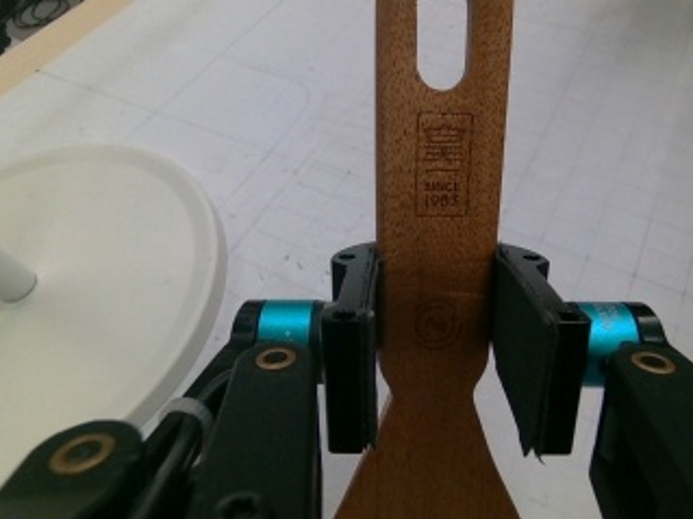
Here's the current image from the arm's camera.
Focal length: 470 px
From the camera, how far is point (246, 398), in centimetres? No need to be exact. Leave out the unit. 6
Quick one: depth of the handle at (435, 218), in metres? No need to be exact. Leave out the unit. 0.09
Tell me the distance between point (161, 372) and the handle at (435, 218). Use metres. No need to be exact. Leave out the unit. 0.17
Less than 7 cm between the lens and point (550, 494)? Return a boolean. false
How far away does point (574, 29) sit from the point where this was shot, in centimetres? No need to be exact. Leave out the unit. 34
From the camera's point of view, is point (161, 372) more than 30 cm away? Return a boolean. false
